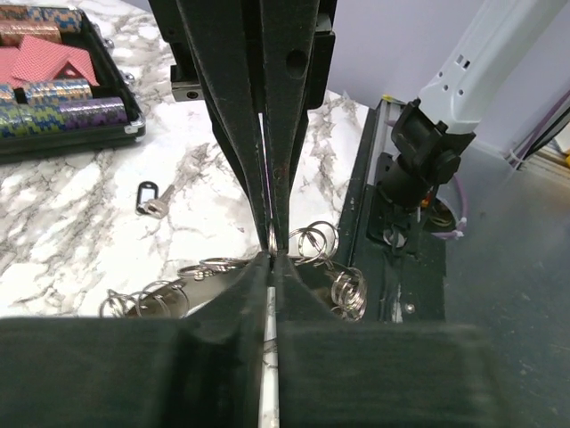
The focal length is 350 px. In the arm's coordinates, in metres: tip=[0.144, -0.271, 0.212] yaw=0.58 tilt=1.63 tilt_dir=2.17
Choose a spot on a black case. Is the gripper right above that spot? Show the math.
Black case: pixel (16, 149)
Going straight down, the gripper lands at: (216, 398)
Gap right in the picture ≈ -0.241 m
Gap up in the picture ≈ 0.209 m
Picture right, in the arm's axes = (cos(yaw), sin(yaw)) = (cos(0.58), sin(0.58)) = (0.836, 0.548)
Picture up, in the arm's axes = (-sin(yaw), cos(yaw)) = (-0.548, 0.836)
Move = gap right × picture right + gap up × picture up = -0.241 × (0.836, 0.548) + 0.209 × (-0.548, 0.836) = (-0.316, 0.043) m
New position = tip + move = (0.144, -0.271) + (-0.316, 0.043) = (-0.172, -0.228) m
Length of the move = √((-0.316)² + 0.043²) = 0.319 m
Lined up (within 0.02 m)? 0.319 ≥ 0.02, so no
